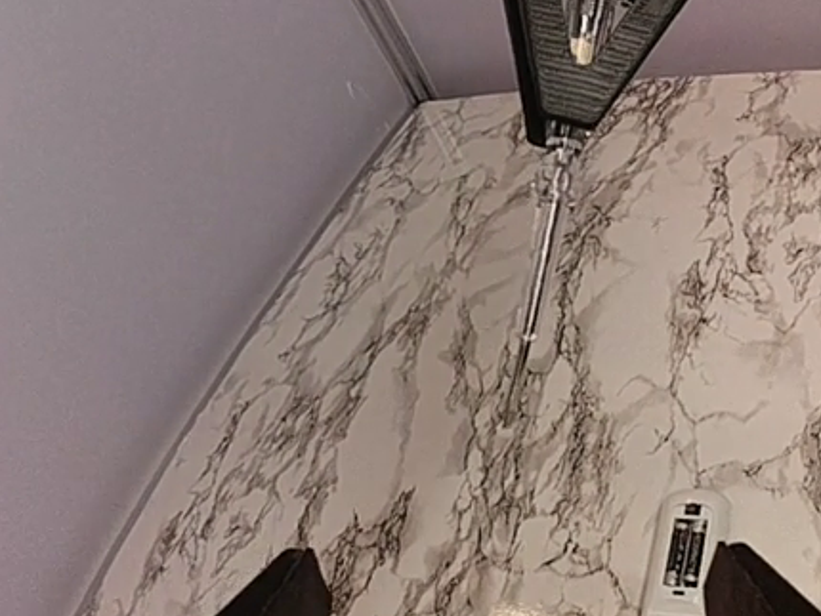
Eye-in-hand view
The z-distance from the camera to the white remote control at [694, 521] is 37.1 cm.
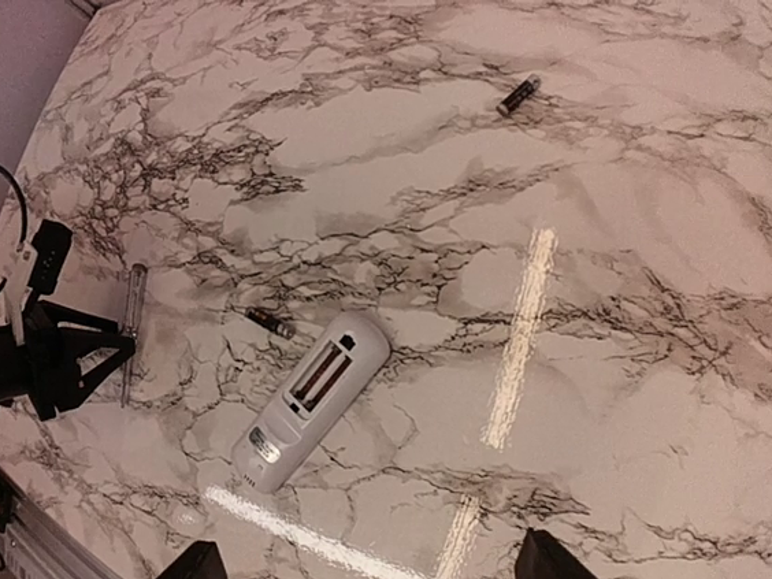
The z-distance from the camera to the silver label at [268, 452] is 30.8 cm.
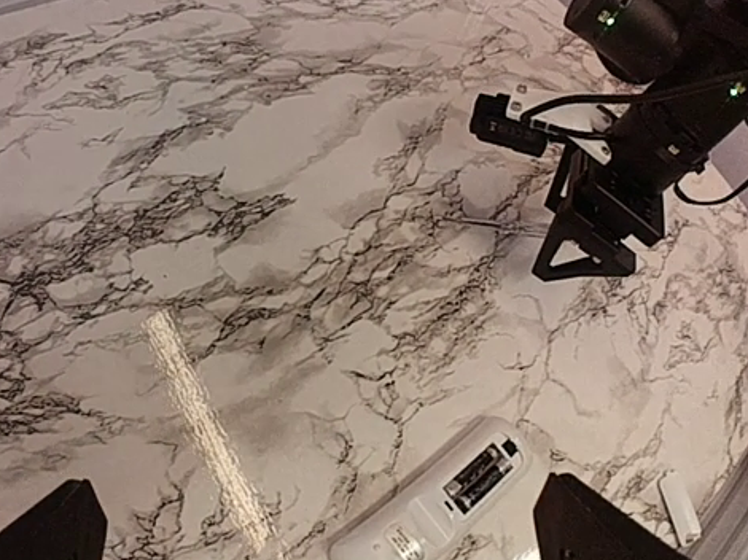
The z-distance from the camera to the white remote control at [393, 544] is 25.7 cm.
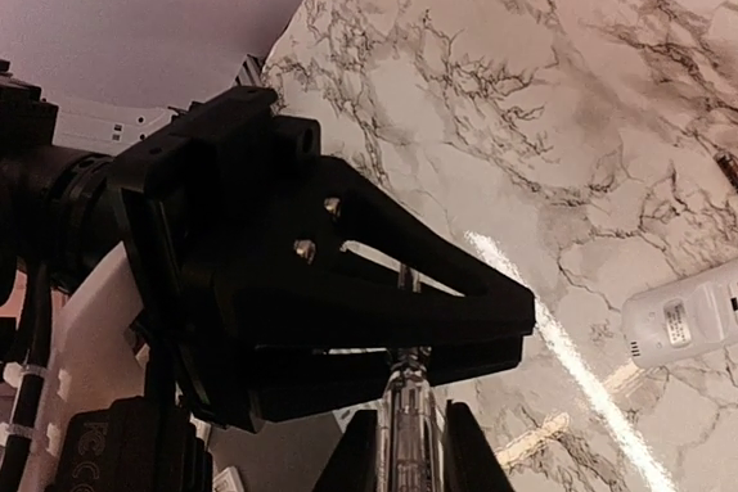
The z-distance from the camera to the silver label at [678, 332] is 20.4 cm.
